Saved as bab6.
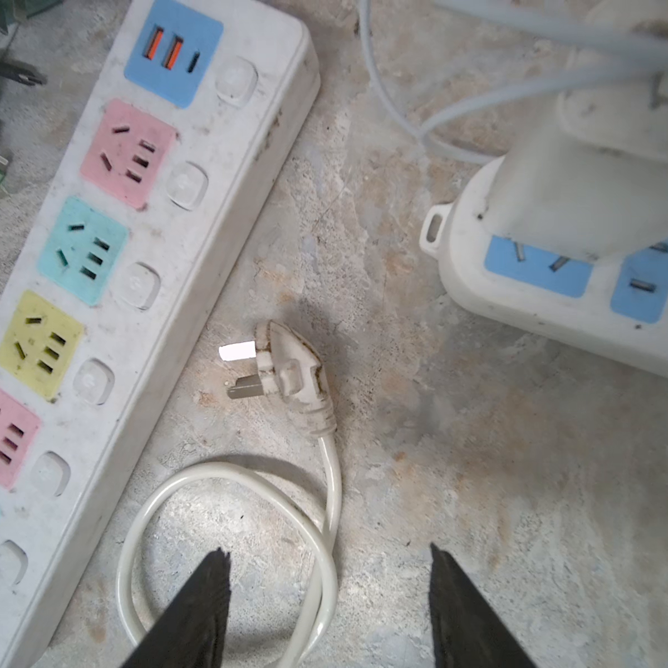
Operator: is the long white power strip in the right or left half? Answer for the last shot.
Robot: left
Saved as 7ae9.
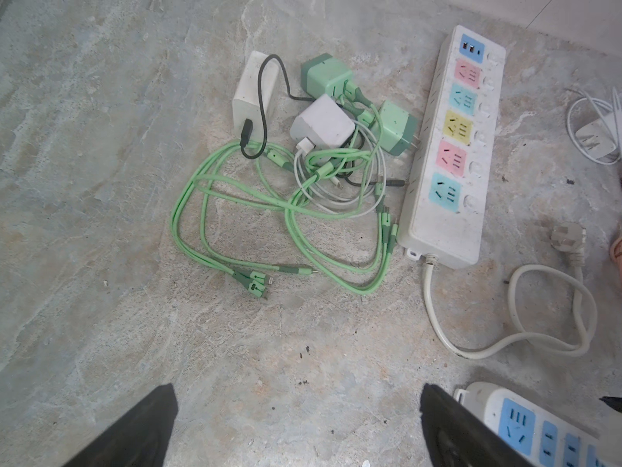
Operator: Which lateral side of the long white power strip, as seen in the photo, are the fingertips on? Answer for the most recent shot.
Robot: left
